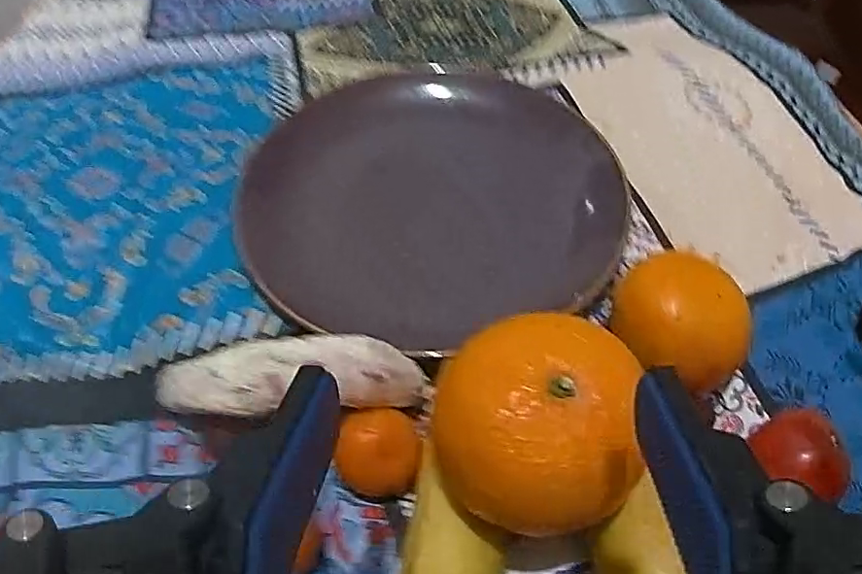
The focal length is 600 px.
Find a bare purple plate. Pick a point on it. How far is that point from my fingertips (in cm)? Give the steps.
Where the fingertips would meet: pixel (490, 381), depth ≈ 13.1 cm
Bare purple plate: pixel (409, 210), depth ≈ 30.5 cm
Forward = object depth - fingertip depth = 30.5 - 13.1 = 17.4 cm
Right of the fingertips ≈ -4.1 cm
Down from the fingertips ≈ -4.3 cm
Straight-line distance = √(forward² + right² + down²) = √(17.4² + (-4.1)² + (-4.3)²) = 18.4 cm
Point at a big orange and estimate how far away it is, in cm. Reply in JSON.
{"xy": [534, 403], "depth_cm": 15.3}
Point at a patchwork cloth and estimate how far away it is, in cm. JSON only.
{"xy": [48, 241], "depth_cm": 25.4}
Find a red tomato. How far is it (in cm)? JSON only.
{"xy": [798, 442], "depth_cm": 19.0}
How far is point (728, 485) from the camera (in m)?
0.08
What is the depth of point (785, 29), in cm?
189.8
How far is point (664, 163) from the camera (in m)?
0.35
